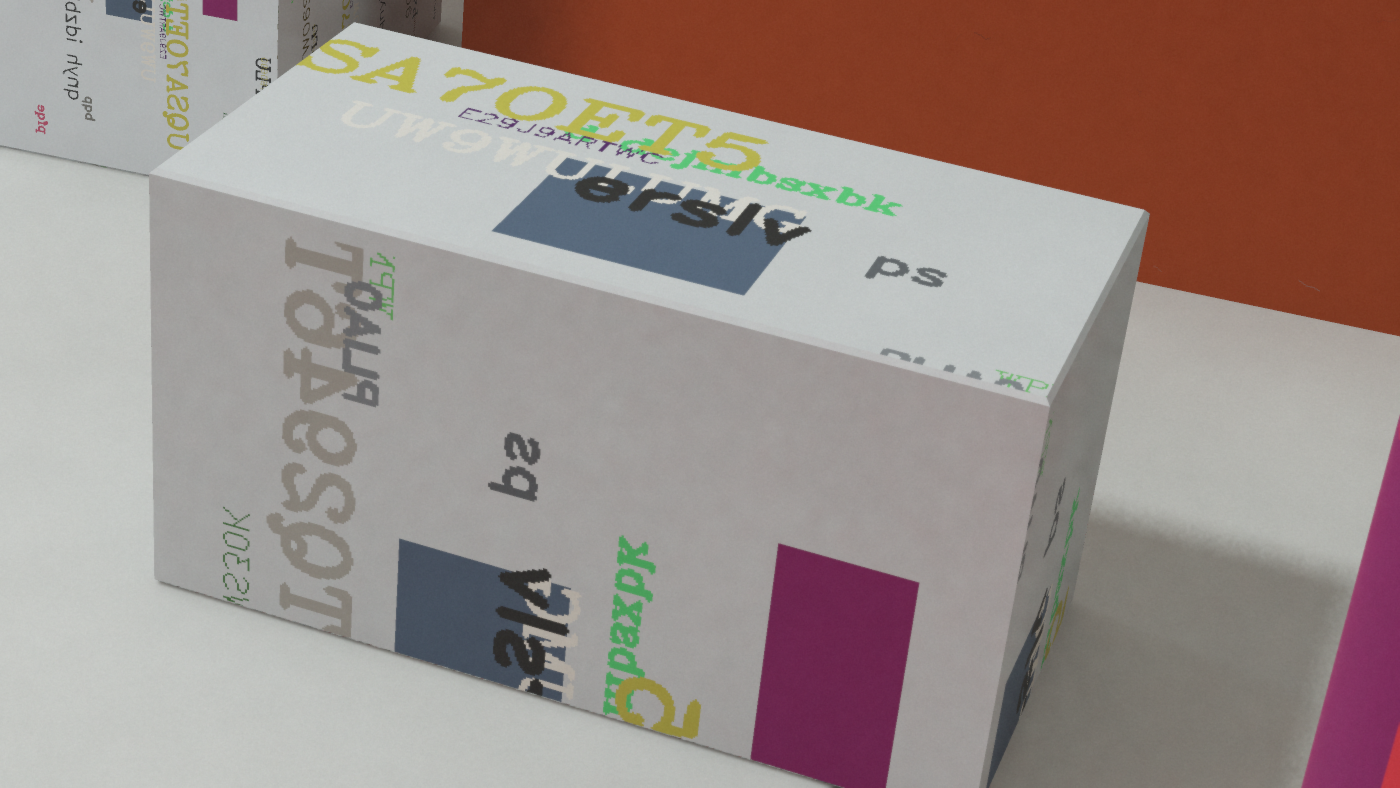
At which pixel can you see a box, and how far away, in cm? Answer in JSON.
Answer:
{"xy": [635, 402], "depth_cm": 37.2}

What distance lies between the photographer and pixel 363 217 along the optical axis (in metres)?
0.376

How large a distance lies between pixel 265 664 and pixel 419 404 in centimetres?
5.1

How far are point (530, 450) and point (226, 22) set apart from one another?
17.3cm

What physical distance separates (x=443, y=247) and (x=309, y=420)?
4.0 cm

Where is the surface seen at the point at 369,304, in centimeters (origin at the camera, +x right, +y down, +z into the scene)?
(-4.7, -1.3, 38.0)

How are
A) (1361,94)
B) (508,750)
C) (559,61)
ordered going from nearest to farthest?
(508,750), (1361,94), (559,61)

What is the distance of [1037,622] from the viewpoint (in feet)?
1.308

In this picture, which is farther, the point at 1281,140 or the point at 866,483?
the point at 1281,140

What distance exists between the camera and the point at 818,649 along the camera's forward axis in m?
0.380

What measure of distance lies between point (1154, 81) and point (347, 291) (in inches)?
8.03

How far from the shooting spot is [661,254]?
0.375 m

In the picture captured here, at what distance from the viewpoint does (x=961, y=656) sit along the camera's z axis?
1.221ft

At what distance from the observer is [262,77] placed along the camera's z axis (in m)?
0.523

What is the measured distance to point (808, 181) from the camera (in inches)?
15.73

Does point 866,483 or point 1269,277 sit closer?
point 866,483

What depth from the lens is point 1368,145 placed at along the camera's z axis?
0.515 metres

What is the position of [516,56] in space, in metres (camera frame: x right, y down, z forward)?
(-0.039, -0.071, 0.557)
